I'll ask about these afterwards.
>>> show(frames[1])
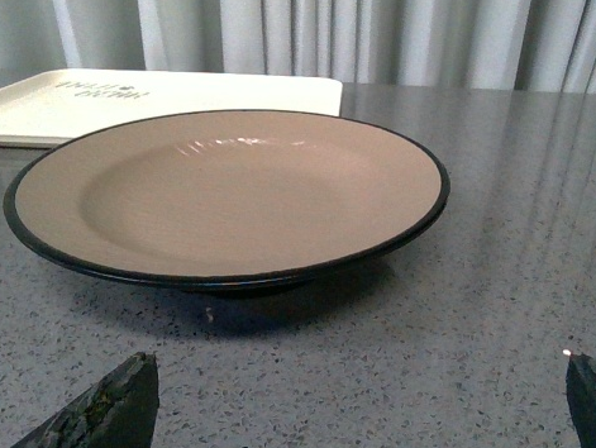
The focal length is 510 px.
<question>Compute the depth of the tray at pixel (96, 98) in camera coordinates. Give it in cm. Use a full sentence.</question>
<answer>In camera coordinates, the tray at pixel (96, 98) has a depth of 61.0 centimeters.</answer>
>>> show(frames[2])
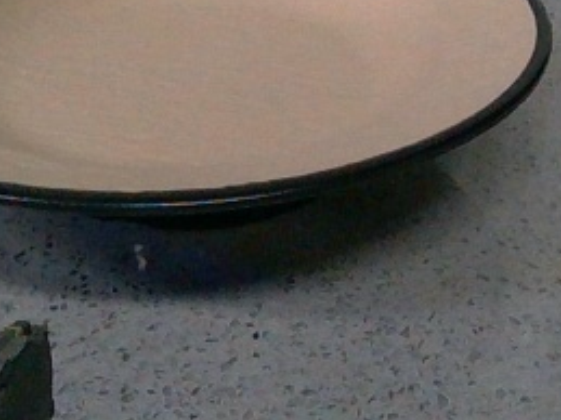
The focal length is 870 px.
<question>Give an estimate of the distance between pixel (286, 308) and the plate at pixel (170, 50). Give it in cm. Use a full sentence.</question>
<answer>The 3D distance between pixel (286, 308) and the plate at pixel (170, 50) comes to 13.0 centimeters.</answer>
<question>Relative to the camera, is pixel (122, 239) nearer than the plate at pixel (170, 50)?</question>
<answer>yes</answer>
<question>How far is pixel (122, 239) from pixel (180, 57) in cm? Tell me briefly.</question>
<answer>The 3D distance between pixel (122, 239) and pixel (180, 57) comes to 9.0 centimeters.</answer>
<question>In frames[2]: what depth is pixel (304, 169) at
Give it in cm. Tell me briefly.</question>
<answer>Measured from the camera, pixel (304, 169) is 19.2 centimeters away.</answer>
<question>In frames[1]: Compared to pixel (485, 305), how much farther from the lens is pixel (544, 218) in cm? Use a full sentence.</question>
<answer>The depth gap between pixel (485, 305) and the farther pixel (544, 218) is 9.1 centimeters.</answer>
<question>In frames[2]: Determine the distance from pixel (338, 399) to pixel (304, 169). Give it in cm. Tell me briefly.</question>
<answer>Pixel (338, 399) and pixel (304, 169) are 5.3 centimeters apart.</answer>
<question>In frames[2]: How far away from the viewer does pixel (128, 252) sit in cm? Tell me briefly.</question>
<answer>The distance from the camera to pixel (128, 252) is 24.6 centimeters.</answer>
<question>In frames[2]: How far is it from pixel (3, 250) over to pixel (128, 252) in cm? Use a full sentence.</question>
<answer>In the real scene, pixel (3, 250) and pixel (128, 252) are separated by 3.6 centimeters, point to point.</answer>
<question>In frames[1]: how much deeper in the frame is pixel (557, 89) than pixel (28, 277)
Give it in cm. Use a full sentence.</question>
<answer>With pixel (28, 277) set to zero depth, pixel (557, 89) sits at 43.0 centimeters.</answer>
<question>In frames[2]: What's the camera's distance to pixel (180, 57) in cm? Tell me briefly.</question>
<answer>The distance from the camera to pixel (180, 57) is 31.3 centimeters.</answer>
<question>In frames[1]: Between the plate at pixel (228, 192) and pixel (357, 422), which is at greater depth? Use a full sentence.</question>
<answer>When the plate at pixel (228, 192) and pixel (357, 422) are compared by camera distance, the farther is the plate at pixel (228, 192).</answer>
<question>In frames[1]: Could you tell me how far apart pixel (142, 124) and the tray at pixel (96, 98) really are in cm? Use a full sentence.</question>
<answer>Going straight from pixel (142, 124) to the tray at pixel (96, 98) covers 32.0 centimeters.</answer>
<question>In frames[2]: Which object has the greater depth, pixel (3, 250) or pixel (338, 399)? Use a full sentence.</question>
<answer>Looking at pixel (3, 250) and pixel (338, 399), the one further back is pixel (3, 250).</answer>
